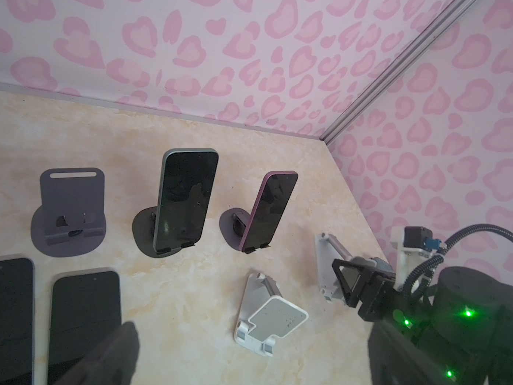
<question>Moving forward 300 mm along where it's aimed, does the hand stay short of the grey stand at (69,227)? True or false?</question>
<answer>false</answer>
<question>L/R offset to the purple-grey stand at (234,220) from the tips? Reply in plain English.</question>
<answer>Roughly 33 mm left for the purple-grey stand at (234,220).</answer>
<question>Question for the scene: gripper goes 200 mm ahead in its facing direction — is the purple phone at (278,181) still beyond it? True or false?</question>
<answer>true</answer>
<question>Give me the side offset to the purple phone, measured from the fingertips. Reply in plain English.</question>
<answer>Roughly 42 mm right for the purple phone.</answer>
<question>Please estimate how far the purple-grey stand at (234,220) lies ahead of the gripper tips along its pointing axis. Reply in plain English.</question>
<answer>Roughly 354 mm ahead of the tips.</answer>
